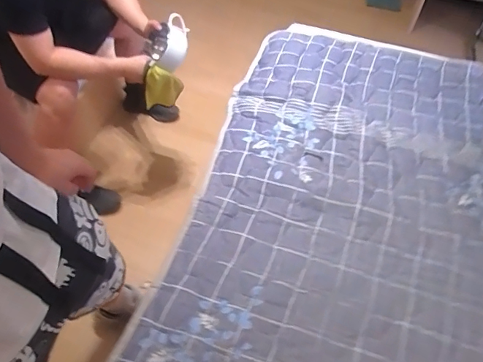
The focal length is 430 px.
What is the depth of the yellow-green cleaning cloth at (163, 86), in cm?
146.2
